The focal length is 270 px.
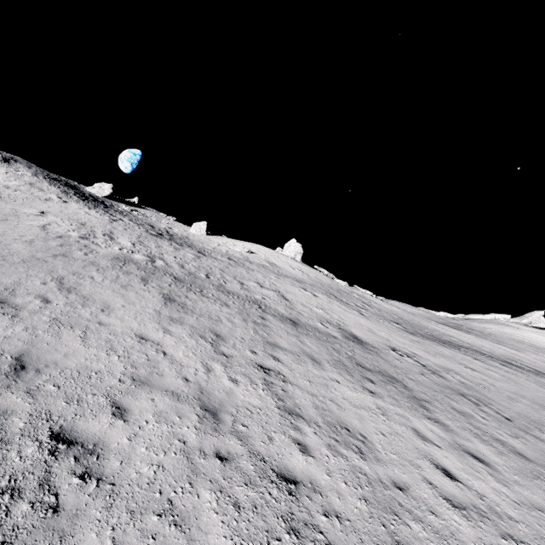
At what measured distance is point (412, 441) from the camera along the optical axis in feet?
26.4

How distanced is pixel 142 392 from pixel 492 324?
74.2 metres

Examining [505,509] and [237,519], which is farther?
[505,509]

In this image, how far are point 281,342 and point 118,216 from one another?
1098 inches

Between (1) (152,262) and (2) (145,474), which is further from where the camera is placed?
(1) (152,262)

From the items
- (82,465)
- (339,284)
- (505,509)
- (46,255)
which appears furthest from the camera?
(339,284)

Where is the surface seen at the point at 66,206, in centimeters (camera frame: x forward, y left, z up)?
(2570, 1940, 622)

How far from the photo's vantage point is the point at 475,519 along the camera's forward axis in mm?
5961

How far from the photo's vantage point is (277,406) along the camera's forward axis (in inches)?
299

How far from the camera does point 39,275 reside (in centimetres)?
1044

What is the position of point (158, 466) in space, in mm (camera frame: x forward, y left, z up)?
(4750, 1982, -3377)

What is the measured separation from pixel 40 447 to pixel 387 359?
557 inches

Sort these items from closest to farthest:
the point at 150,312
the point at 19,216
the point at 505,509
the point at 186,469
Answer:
the point at 186,469 → the point at 505,509 → the point at 150,312 → the point at 19,216

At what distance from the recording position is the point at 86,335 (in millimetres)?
7812

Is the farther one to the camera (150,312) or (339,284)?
(339,284)

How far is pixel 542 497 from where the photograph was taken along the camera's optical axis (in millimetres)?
7395

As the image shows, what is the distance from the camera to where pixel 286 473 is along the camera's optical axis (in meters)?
5.54

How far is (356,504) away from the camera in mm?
5355

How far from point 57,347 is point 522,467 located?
549 inches

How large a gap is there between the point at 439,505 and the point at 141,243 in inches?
885

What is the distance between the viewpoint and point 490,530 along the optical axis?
5.77 meters

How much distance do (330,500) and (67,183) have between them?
44.8m

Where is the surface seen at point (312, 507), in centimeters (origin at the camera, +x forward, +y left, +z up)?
(499, -73, -430)
